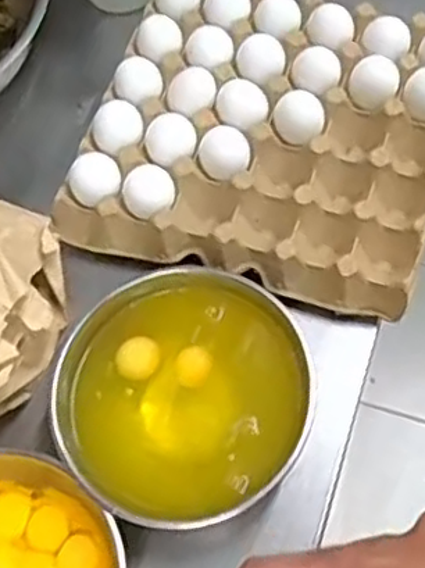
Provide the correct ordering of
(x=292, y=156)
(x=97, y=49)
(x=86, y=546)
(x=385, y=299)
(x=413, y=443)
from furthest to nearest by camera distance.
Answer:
(x=413, y=443) > (x=97, y=49) > (x=292, y=156) > (x=385, y=299) > (x=86, y=546)

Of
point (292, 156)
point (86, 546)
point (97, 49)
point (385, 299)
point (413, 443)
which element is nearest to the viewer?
point (86, 546)

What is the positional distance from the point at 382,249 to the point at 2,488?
12.68 inches

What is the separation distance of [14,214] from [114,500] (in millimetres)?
218

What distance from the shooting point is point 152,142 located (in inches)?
25.40

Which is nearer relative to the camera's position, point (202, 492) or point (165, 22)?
point (202, 492)

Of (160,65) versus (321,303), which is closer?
(321,303)

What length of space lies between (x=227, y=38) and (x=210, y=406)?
0.321m

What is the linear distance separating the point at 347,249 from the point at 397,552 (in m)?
0.236

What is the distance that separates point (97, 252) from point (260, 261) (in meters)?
0.134

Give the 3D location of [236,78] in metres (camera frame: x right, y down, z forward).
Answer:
(0.020, -0.170, 0.647)

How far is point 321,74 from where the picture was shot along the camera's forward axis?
64.7 cm

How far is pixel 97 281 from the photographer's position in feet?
2.137

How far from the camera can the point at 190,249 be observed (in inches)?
24.48

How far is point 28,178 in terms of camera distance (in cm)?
75.0

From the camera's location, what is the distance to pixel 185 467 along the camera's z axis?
55.0 cm

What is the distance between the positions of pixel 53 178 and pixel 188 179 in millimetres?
178

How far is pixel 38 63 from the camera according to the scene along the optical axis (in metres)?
0.732

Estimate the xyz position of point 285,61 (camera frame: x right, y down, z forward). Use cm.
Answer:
(6.2, -18.9, 66.3)

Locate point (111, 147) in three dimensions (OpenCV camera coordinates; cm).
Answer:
(-8.3, -11.3, 65.6)

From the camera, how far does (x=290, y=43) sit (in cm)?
66.5

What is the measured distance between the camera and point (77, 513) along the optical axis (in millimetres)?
535

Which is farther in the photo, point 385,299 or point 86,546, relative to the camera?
point 385,299
